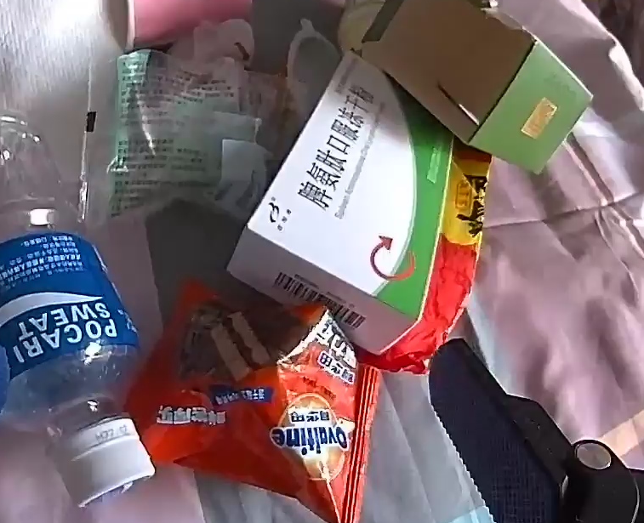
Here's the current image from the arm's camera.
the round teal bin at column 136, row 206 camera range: round teal bin not found
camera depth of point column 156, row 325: 22 cm
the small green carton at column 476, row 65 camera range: 23 cm
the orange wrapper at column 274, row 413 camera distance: 17 cm
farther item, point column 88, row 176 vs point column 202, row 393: point column 88, row 176
